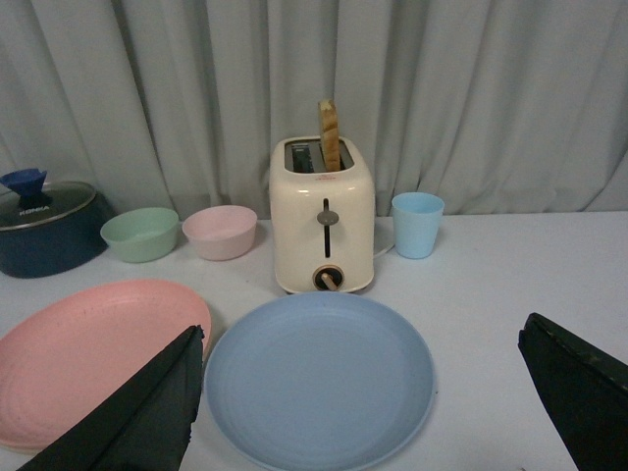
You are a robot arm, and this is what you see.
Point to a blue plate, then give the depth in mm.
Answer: <319, 377>, 402 mm
